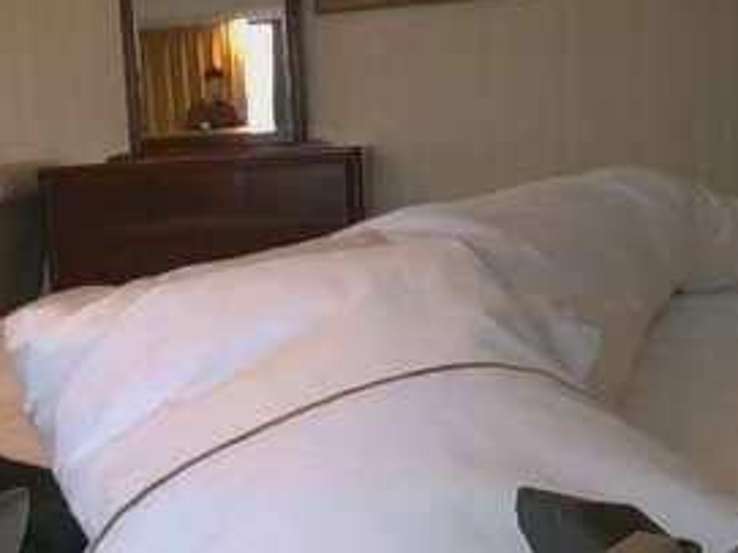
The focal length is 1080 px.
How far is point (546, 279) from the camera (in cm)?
123.0
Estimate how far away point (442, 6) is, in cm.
377.4
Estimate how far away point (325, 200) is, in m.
3.52
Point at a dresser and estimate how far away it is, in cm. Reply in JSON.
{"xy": [132, 216], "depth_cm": 366.7}
